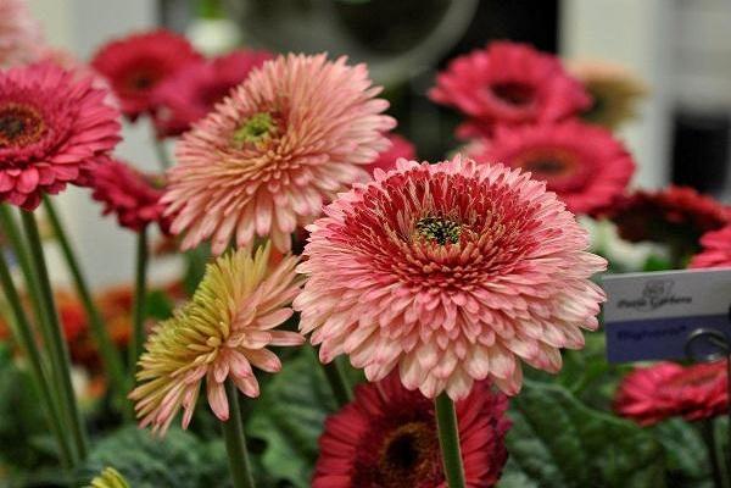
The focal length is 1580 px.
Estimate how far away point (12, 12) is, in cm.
82.8
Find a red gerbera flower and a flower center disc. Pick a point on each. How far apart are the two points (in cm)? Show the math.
Red gerbera flower: pixel (409, 441), depth ≈ 66.5 cm
Flower center disc: pixel (439, 229), depth ≈ 56.4 cm
Gap in the image plane ≈ 8.8 cm
Depth gap = 66.5 − 56.4 = 10.1 cm
Straight-line distance = √(gap in the image plane² + depth gap²) = √(8.8² + 10.1²) = 13.4 cm
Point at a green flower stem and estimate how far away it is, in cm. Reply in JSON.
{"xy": [55, 336], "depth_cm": 71.9}
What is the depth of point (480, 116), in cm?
89.1
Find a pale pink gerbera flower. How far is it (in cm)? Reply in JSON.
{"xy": [450, 278], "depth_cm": 54.3}
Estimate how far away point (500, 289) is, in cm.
53.9
